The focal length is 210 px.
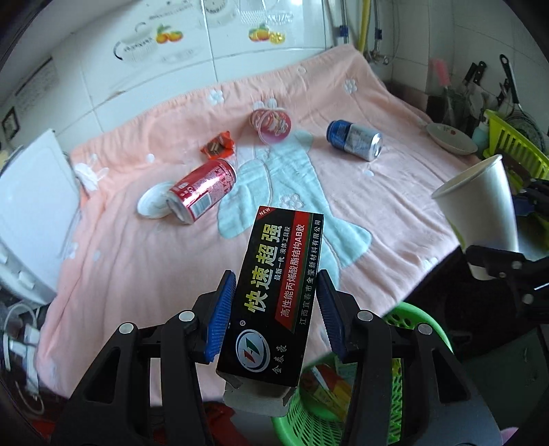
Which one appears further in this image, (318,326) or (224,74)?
(224,74)

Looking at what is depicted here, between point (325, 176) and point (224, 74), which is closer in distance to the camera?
point (325, 176)

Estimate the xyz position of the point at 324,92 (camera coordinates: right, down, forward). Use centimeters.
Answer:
(13.1, -35.3, 48.9)

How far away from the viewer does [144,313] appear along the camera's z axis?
21.1cm

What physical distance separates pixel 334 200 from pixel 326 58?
0.435 m

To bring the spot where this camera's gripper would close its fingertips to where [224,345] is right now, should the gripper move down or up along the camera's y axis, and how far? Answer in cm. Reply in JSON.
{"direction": "down", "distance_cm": 3.0}

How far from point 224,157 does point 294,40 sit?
38.5 centimetres

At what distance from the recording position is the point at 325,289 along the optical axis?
9.9 centimetres

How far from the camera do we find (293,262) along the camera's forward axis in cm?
11.8

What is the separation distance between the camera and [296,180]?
0.366 metres

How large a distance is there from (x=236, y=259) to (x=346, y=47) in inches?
24.45

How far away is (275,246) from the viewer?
4.86 inches

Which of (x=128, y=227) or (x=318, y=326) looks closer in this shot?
(x=318, y=326)

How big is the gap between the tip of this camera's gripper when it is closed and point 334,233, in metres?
0.170

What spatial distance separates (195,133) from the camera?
0.459m

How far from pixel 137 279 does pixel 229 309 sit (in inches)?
9.04

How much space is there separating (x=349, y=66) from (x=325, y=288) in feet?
1.989

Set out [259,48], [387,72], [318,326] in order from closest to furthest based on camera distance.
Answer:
[318,326], [259,48], [387,72]

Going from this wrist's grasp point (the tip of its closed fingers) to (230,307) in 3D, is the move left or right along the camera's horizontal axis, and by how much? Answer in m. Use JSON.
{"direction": "left", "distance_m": 0.024}

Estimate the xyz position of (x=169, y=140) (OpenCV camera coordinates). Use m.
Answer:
(-0.261, -0.197, 0.442)

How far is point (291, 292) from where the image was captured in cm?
10.9

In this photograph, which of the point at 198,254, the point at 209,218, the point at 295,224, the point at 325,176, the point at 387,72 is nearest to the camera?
the point at 295,224

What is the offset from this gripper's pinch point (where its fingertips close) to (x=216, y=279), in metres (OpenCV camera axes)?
(-0.073, 0.035, 0.115)

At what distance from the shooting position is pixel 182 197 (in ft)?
0.896

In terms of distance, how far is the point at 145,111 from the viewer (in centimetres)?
38.1

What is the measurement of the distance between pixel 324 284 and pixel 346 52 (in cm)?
62.5

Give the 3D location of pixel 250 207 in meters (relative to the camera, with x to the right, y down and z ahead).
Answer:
(-0.041, -0.023, 0.331)
